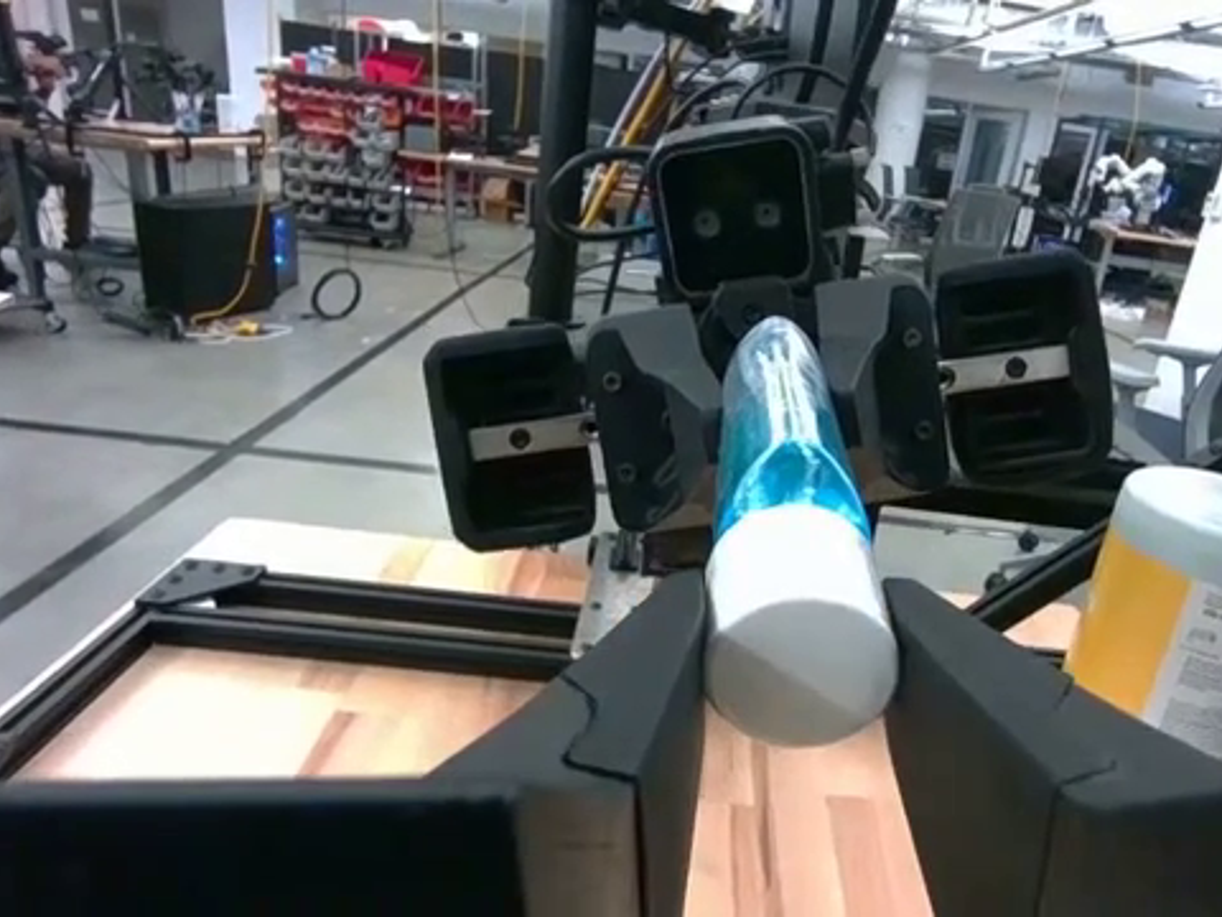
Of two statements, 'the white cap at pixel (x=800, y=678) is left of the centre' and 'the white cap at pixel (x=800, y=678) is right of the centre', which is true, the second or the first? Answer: the second
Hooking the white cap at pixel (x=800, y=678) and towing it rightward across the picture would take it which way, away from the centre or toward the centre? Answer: away from the centre
